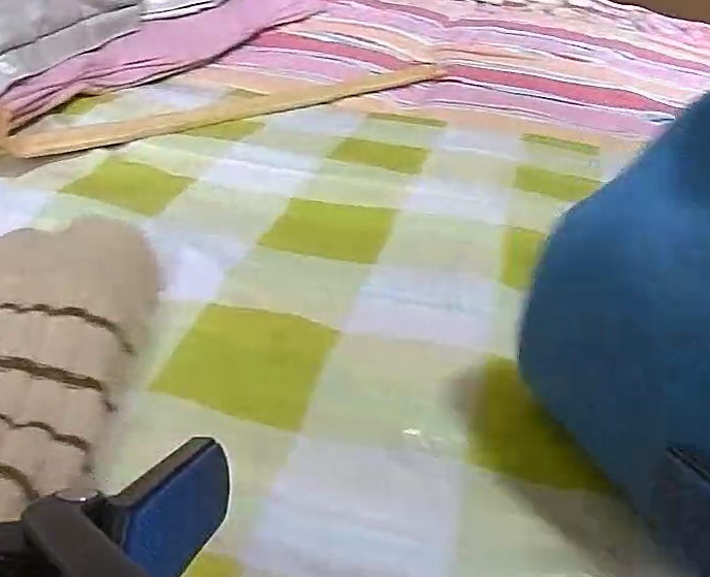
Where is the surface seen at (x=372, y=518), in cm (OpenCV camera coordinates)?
(0.4, 6.8, 22.2)

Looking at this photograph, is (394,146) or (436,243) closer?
(436,243)

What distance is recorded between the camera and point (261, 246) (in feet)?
1.139

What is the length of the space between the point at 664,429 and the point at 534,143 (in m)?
0.357

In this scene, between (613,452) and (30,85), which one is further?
(30,85)

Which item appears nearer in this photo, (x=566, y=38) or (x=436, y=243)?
(x=436, y=243)

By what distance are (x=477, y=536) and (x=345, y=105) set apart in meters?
0.395

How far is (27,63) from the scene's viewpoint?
1.412 feet

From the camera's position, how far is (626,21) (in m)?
0.999

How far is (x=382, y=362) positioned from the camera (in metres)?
0.279

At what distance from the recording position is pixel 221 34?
651 millimetres

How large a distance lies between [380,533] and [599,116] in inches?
18.99

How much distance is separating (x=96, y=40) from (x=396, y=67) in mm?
280

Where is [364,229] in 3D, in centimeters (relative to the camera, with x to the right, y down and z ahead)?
(0.5, -2.8, 37.0)

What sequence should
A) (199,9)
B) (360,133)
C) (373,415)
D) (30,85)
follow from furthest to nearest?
(199,9) → (360,133) → (30,85) → (373,415)

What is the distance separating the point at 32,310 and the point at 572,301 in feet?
0.570

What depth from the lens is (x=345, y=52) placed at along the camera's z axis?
2.288 ft

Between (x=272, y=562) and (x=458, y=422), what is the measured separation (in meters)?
0.082

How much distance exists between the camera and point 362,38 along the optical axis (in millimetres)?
742

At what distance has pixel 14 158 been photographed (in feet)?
1.291

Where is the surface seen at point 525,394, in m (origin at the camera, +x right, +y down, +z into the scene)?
(0.061, 0.038, 0.269)

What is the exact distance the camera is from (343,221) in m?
0.378

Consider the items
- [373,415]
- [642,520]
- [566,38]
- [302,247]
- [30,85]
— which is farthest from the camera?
[566,38]
